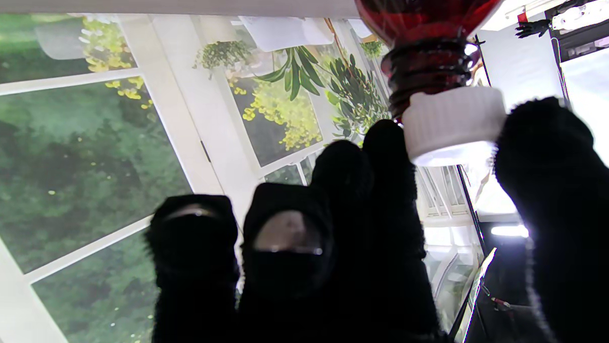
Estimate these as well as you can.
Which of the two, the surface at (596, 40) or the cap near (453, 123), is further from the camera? The surface at (596, 40).
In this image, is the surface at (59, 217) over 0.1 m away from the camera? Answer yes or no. Yes.
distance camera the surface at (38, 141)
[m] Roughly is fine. Approx. 0.34 m.
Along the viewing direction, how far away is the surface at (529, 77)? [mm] Approx. 2650 mm.
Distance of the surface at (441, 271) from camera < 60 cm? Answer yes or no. No.
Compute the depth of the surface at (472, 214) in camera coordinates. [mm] Approx. 1256 mm.
